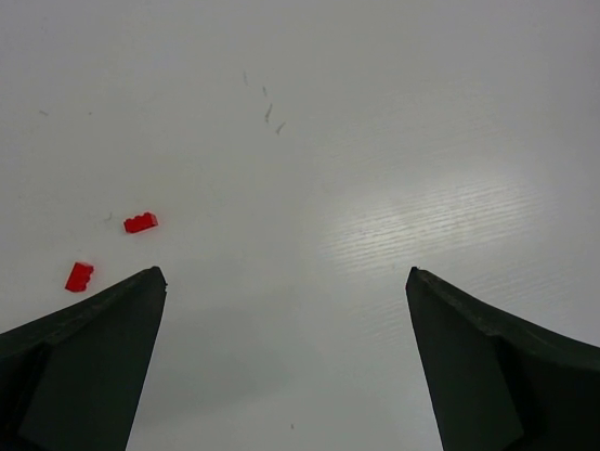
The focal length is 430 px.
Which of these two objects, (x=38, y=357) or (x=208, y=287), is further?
(x=208, y=287)

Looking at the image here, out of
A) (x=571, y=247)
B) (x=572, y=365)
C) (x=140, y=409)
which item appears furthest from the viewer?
(x=571, y=247)

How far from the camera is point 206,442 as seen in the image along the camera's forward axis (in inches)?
14.03

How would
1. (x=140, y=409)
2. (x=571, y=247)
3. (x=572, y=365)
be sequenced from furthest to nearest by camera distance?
(x=571, y=247), (x=140, y=409), (x=572, y=365)

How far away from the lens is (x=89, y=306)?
0.349ft

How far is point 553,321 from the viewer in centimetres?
37.4

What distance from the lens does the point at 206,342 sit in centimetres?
36.4

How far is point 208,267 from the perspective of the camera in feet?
1.214

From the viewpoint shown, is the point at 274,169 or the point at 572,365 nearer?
the point at 572,365

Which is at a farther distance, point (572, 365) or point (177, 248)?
point (177, 248)

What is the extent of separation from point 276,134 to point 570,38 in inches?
11.67

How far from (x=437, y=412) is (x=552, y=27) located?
423 millimetres

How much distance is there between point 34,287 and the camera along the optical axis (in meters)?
0.364

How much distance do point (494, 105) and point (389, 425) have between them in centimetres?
30.3

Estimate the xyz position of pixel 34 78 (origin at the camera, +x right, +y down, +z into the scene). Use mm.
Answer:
(-240, -132, 380)

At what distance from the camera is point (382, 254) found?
14.77 inches

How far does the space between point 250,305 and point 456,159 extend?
226 millimetres

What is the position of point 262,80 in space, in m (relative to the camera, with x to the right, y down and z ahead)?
(-0.034, -0.132, 0.387)

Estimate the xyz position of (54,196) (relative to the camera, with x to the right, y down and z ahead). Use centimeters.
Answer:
(-21.6, -2.5, 37.1)

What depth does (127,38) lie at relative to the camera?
1.268 feet

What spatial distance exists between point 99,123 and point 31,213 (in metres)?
0.098

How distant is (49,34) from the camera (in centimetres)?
38.4

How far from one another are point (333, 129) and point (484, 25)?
0.179 meters
